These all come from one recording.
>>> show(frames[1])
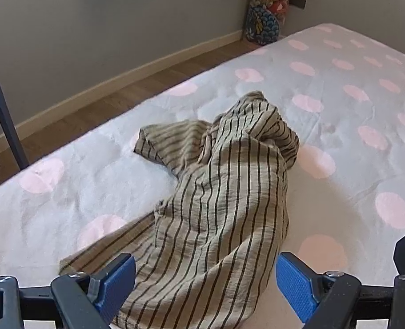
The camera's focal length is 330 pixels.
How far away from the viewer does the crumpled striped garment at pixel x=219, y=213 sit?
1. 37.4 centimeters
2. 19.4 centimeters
1. 37.4 centimeters
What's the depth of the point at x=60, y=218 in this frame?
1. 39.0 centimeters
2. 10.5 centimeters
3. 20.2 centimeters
1. 39.0 centimeters
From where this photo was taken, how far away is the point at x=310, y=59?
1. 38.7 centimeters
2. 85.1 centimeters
2. 85.1 centimeters
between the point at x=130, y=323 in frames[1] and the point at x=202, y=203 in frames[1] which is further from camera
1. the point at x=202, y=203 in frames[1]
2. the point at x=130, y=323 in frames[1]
1. the point at x=202, y=203 in frames[1]
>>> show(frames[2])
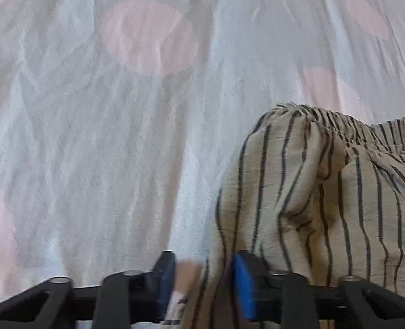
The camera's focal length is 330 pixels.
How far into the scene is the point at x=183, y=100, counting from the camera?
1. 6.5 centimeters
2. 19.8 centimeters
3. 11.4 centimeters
2. 19.8 centimeters
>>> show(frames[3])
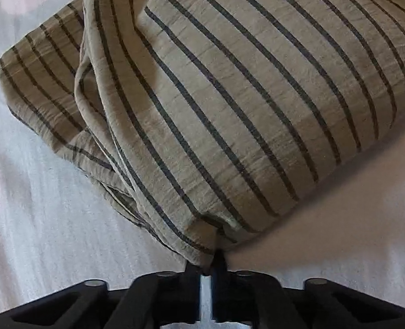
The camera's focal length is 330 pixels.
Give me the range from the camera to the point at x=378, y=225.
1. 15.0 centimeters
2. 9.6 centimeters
1. 15.0 centimeters
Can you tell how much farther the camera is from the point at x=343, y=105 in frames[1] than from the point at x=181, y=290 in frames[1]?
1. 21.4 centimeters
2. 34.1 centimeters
2. 34.1 centimeters
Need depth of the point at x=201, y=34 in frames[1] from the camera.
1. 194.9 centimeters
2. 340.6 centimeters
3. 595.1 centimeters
1. 194.9 centimeters
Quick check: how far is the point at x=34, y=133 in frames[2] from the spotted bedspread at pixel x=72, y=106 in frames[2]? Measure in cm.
2.7 centimeters.
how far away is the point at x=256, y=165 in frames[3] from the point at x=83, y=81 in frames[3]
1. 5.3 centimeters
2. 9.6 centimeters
2. 9.6 centimeters
